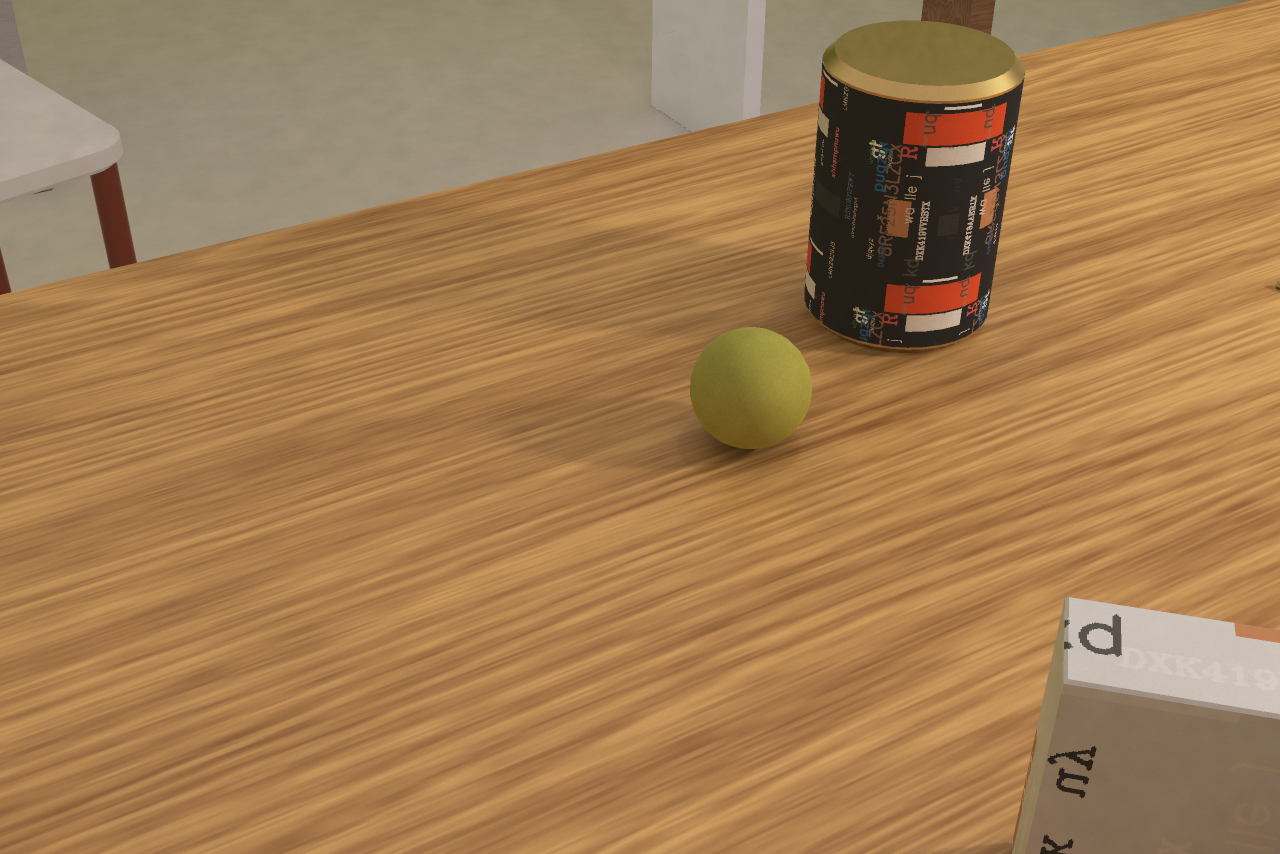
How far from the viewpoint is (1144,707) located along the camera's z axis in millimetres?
329

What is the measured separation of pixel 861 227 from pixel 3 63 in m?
1.380

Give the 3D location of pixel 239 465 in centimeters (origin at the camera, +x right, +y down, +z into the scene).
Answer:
(-14.0, 1.3, 53.6)

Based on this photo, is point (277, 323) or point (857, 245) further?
point (277, 323)

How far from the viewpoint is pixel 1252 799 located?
1.102ft

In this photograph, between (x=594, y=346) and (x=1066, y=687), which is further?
(x=594, y=346)

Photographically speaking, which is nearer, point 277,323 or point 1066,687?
point 1066,687

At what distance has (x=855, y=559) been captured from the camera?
49.6cm

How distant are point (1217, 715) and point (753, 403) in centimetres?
22.2

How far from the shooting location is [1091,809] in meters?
0.349

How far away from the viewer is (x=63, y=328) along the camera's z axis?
2.007 ft

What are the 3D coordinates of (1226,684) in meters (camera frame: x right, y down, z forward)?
(0.126, 0.055, 0.329)

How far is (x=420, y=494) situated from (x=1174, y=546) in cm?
25.1

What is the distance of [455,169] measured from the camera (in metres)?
2.531

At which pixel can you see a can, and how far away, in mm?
(910,182), 556 mm

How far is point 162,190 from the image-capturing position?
245.8cm

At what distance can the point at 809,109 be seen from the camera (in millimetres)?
799

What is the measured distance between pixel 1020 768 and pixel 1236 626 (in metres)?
0.096
